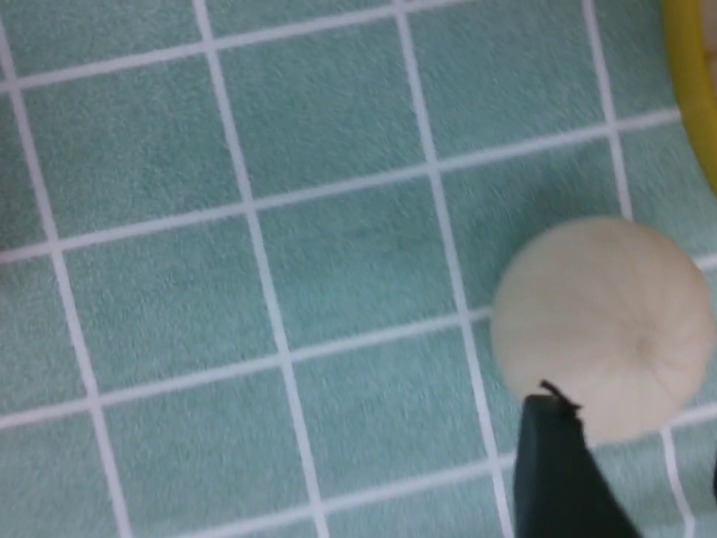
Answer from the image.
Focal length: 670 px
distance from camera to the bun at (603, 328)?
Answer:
15 centimetres
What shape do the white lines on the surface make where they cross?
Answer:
They form a grid of squares.
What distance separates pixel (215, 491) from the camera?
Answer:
17 centimetres
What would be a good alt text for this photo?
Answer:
A pale, rounded object rests on a green cloth with a white grid, with a dark gripper tip in front of it.
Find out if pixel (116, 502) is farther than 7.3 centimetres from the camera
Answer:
yes
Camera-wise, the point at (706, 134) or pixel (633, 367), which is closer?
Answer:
pixel (633, 367)
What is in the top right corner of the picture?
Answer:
It is part of a yellow object with a curved edge, cut off by the frame.
